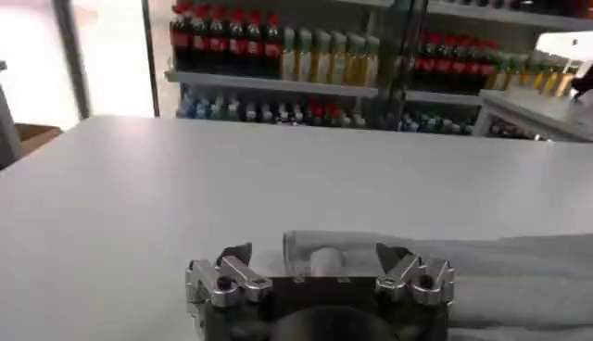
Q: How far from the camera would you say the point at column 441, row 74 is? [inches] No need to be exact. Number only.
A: 54
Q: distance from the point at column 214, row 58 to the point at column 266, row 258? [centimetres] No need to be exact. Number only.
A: 115
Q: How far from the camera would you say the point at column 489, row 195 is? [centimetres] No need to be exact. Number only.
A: 43
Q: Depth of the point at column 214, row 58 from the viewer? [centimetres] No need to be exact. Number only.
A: 123
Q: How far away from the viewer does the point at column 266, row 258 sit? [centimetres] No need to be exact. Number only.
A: 27
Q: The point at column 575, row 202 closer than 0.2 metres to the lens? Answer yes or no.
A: No.
